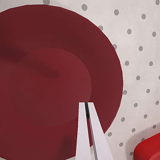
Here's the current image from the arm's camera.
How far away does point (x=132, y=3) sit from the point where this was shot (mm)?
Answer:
163 mm
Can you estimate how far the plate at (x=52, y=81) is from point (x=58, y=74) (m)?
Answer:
0.012 m
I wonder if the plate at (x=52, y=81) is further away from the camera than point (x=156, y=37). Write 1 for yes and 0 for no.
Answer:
0
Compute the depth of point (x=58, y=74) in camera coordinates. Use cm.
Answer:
14.6 cm
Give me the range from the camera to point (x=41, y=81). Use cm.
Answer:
14.2 cm
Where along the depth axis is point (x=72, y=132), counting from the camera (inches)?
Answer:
6.2 in
